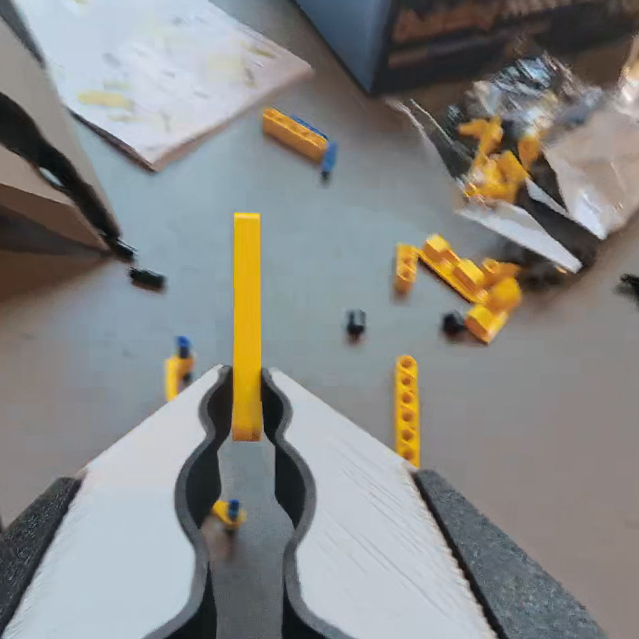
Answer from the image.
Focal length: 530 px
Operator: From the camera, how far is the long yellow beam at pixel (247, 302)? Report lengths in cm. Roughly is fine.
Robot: 16 centimeters
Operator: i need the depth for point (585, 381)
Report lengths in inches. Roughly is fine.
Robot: 9 inches
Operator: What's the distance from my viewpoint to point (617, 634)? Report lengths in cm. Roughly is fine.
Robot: 17 centimeters
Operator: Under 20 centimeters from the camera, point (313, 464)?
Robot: yes
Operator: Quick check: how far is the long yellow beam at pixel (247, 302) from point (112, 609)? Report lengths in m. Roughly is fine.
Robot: 0.10 meters
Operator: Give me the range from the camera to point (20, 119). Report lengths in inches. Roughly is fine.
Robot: 8 inches
